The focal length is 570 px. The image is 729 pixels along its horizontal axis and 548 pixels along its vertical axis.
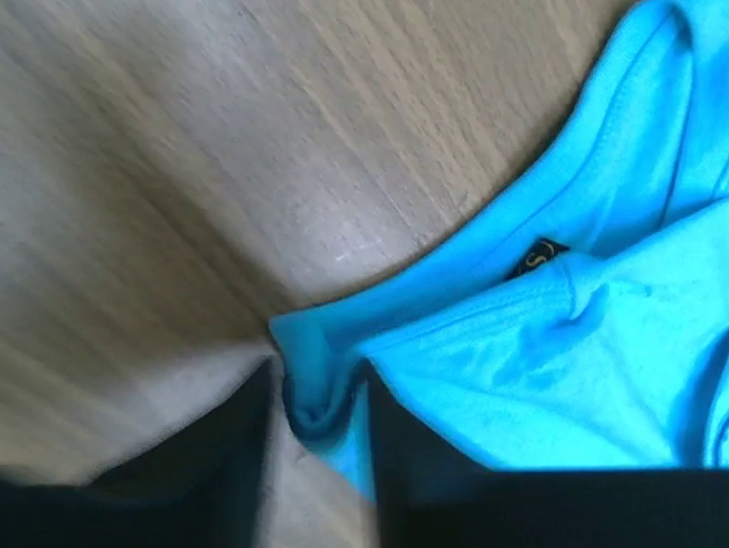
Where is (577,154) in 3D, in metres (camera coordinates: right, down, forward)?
(0.062, -0.035, 0.171)

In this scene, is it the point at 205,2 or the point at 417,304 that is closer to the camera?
the point at 205,2

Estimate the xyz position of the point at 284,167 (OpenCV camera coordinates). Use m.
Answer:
(-0.020, -0.027, 0.145)

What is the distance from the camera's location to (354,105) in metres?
0.15

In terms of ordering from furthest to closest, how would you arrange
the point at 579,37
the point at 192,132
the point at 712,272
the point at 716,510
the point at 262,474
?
the point at 712,272 > the point at 579,37 > the point at 192,132 > the point at 262,474 > the point at 716,510

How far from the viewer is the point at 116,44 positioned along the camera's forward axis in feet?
0.40

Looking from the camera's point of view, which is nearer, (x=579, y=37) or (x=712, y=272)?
(x=579, y=37)

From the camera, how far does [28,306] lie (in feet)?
0.43

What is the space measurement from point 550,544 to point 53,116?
0.13 meters

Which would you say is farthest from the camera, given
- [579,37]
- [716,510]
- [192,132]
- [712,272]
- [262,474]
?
[712,272]

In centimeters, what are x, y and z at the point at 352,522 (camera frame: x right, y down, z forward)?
(-0.4, 8.5, 19.2)

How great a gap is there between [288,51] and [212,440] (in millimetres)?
93

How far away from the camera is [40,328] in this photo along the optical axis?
0.437 ft

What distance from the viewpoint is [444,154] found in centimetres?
16.1

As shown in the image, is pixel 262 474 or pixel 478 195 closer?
pixel 262 474

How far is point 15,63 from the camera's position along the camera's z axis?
0.12 meters

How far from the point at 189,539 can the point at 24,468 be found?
0.11 meters

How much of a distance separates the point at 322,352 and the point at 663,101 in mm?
128

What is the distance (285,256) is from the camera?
152 millimetres

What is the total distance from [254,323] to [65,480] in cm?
6.6

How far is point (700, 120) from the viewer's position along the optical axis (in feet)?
0.60

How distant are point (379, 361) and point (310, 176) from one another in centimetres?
5.5

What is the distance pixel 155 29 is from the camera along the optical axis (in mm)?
124
